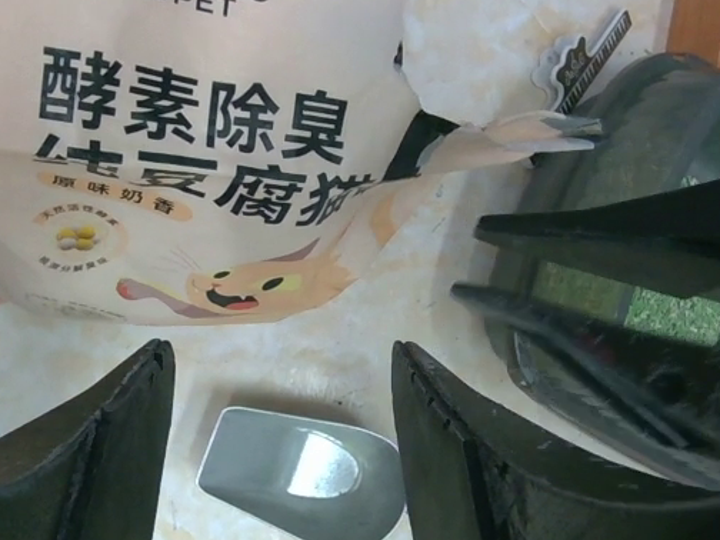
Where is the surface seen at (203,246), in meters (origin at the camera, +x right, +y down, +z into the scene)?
(-0.061, -0.009, 0.234)

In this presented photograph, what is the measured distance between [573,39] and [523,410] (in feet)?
0.94

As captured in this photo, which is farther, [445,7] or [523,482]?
[445,7]

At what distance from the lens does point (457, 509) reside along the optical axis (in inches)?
3.81

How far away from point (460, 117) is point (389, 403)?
0.693 ft

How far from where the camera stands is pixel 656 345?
151mm

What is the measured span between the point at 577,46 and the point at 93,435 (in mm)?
479

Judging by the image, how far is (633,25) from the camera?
1.707ft

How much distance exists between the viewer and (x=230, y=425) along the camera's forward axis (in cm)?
36.9

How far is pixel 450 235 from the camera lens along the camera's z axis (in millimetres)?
459

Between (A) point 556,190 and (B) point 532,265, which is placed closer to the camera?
(B) point 532,265

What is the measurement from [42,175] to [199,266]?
0.08 meters

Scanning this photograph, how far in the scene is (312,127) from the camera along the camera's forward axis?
20.7 centimetres

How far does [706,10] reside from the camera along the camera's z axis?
1.669 feet

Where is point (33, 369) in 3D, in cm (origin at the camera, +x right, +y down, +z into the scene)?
(-19.4, 5.9, 34.4)

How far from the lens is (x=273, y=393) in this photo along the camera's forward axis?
408 mm

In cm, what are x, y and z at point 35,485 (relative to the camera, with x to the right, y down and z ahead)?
(-3.5, 2.3, 6.3)

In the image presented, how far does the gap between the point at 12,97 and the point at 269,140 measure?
7.8cm

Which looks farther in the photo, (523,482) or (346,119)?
(346,119)

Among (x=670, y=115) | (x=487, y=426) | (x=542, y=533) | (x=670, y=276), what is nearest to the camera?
(x=542, y=533)

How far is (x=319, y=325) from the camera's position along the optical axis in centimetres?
41.9

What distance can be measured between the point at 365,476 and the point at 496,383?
0.13 m

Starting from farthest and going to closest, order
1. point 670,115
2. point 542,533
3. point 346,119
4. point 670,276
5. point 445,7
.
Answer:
1. point 445,7
2. point 670,115
3. point 346,119
4. point 670,276
5. point 542,533
